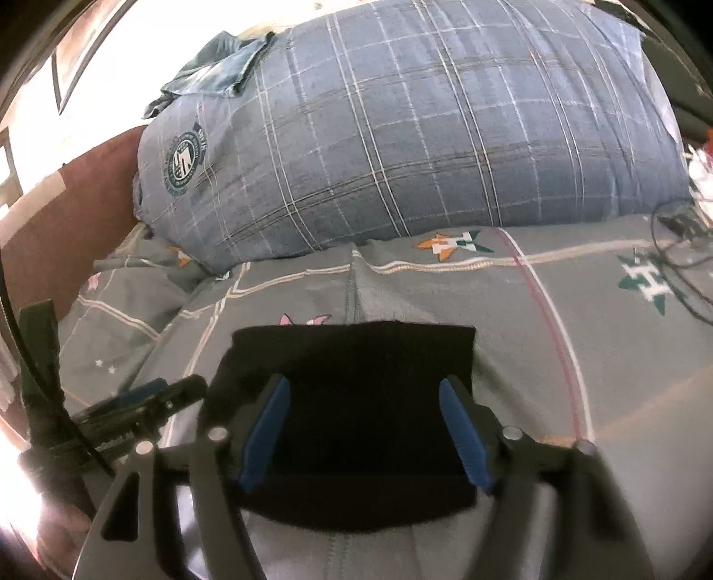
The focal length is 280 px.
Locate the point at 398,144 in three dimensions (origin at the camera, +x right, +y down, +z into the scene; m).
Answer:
(0.052, -0.238, 0.353)

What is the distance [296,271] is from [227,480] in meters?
0.38

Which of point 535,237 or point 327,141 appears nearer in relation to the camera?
point 535,237

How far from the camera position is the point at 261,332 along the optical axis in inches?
8.32

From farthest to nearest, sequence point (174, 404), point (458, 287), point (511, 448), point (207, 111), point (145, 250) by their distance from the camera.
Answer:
1. point (145, 250)
2. point (207, 111)
3. point (458, 287)
4. point (174, 404)
5. point (511, 448)

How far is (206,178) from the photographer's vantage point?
1.454 feet

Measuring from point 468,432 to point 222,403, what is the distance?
17.4 cm

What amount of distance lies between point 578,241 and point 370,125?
335 mm

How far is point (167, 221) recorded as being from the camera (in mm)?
506

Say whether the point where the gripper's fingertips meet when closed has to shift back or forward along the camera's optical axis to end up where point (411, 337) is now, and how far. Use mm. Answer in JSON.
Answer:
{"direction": "forward", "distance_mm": 34}

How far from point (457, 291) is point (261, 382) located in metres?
0.20

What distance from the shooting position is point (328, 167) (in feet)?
1.28

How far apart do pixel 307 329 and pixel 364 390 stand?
0.213 ft

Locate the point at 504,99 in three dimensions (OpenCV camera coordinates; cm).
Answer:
(20.7, -30.3, 27.6)

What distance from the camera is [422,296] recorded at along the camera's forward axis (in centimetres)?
27.1

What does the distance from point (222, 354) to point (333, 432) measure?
8.94 inches

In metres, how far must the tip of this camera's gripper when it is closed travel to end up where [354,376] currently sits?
0.03

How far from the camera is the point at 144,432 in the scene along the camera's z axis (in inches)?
3.91

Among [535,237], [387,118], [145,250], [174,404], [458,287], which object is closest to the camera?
[174,404]

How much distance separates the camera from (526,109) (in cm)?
27.2

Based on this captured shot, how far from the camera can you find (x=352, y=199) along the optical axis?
40.7cm

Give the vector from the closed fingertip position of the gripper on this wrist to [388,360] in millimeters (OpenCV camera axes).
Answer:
(14, -5, 31)

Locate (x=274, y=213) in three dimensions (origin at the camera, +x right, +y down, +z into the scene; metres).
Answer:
(-0.154, -0.163, 0.442)

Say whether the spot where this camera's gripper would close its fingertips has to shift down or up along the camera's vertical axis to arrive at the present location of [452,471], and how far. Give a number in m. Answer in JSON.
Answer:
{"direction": "down", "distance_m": 0.054}

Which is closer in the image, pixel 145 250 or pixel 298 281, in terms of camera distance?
pixel 298 281

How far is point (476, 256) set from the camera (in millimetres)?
299

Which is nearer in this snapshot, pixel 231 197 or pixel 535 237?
pixel 535 237
